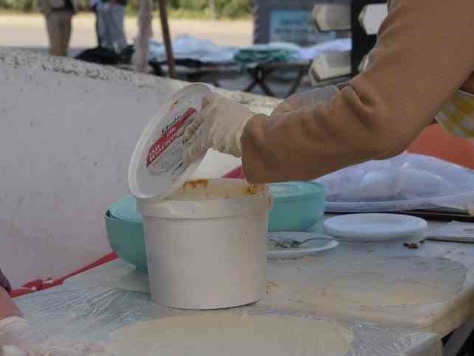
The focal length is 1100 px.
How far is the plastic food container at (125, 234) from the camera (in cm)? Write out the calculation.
Edges: (129, 196), (138, 271)
Physical span ≈ 14.9 cm
Apparent span = √((138 − 129)² + (271 − 196)²) = 76 px
Distance = focal length × physical span ÷ apparent span = 1100 × 14.9 ÷ 76 = 215.7 cm
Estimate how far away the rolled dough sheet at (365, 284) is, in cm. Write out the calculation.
Edges: (266, 280), (465, 280)
Physical span ≈ 36.1 cm
Apparent span = 465 − 266 = 199 px
Distance = focal length × physical span ÷ apparent span = 1100 × 36.1 ÷ 199 = 199.5 cm
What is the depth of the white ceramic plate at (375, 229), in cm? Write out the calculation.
Edges: (322, 227), (428, 227)
Physical span ≈ 22.7 cm
Apparent span = 428 − 322 = 106 px
Distance = focal length × physical span ÷ apparent span = 1100 × 22.7 ÷ 106 = 235.6 cm
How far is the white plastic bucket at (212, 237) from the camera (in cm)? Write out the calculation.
Edges: (138, 208), (269, 208)
Physical span ≈ 22.5 cm
Apparent span = 269 − 138 = 131 px
Distance = focal length × physical span ÷ apparent span = 1100 × 22.5 ÷ 131 = 188.9 cm
